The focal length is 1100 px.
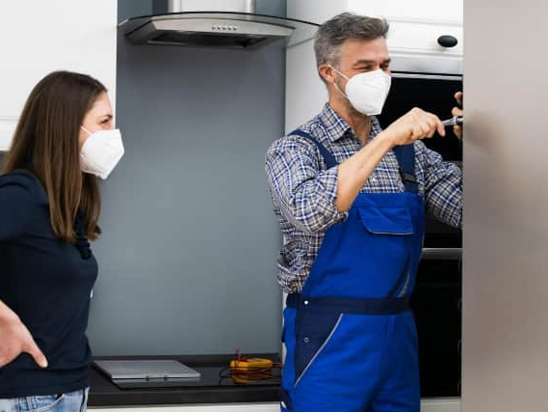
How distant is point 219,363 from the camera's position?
135 inches

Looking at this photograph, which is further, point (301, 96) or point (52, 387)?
point (301, 96)

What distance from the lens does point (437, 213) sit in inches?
110

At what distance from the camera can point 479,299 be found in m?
2.21

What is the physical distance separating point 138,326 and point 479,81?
1.60 metres

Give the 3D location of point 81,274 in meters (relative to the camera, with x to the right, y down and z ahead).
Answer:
(-0.37, 0.13, 2.12)

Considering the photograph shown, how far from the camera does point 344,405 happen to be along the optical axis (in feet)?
8.35

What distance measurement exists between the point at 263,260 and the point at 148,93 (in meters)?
0.64

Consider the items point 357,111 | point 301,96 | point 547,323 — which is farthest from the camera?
point 301,96

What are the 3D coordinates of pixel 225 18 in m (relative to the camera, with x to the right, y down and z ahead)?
(-0.13, -0.51, 3.03)

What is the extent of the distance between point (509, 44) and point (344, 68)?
0.67m

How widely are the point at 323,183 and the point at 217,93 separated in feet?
3.66

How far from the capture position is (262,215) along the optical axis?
3.51m

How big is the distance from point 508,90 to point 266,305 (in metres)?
1.58

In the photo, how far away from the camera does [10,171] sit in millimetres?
2119

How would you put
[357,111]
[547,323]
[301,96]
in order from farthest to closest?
1. [301,96]
2. [357,111]
3. [547,323]

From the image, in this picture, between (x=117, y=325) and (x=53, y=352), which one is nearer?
(x=53, y=352)

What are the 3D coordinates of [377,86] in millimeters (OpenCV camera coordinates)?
(248, -288, 2635)

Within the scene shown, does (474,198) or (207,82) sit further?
(207,82)

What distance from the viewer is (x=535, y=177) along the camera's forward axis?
203cm

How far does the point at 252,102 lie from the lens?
3496 mm

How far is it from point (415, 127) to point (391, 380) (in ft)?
2.12

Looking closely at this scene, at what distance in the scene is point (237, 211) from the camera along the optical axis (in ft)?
11.5
